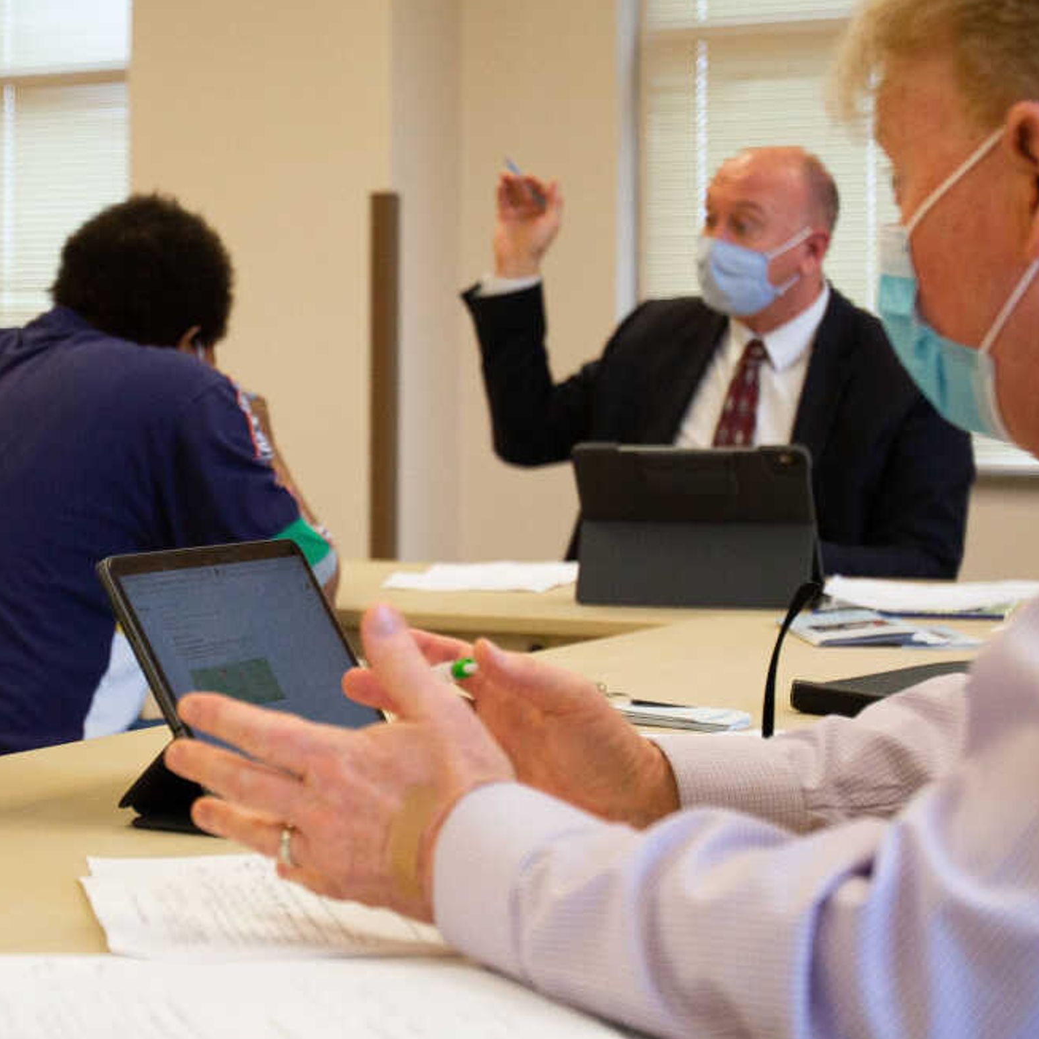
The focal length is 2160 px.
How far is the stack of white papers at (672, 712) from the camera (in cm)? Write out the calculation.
Edge pixels: (616, 710), (751, 726)
Physical size ~ 12.2 cm
Size in pixels = sqrt((751 - 616)**2 + (726 - 710)**2) = 136 px
Distance = focal length * physical size / size in pixels = 2160 * 12.2 / 136 = 193.8 cm
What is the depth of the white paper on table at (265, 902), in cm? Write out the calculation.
Edge pixels: (98, 926), (431, 928)
Physical size ~ 18.3 cm
Size in pixels = sqrt((431 - 98)**2 + (928 - 926)**2) = 333 px
Distance = focal length * physical size / size in pixels = 2160 * 18.3 / 333 = 118.7 cm
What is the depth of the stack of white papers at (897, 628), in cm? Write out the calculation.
Edge pixels: (792, 630), (969, 635)
Physical size ~ 21.2 cm
Size in pixels = sqrt((969 - 792)**2 + (635 - 630)**2) = 177 px
Distance = focal length * physical size / size in pixels = 2160 * 21.2 / 177 = 258.7 cm
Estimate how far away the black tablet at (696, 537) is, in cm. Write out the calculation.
Edge pixels: (576, 528), (818, 531)
Physical size ~ 34.8 cm
Size in pixels = sqrt((818 - 576)**2 + (531 - 528)**2) = 242 px
Distance = focal length * physical size / size in pixels = 2160 * 34.8 / 242 = 310.6 cm
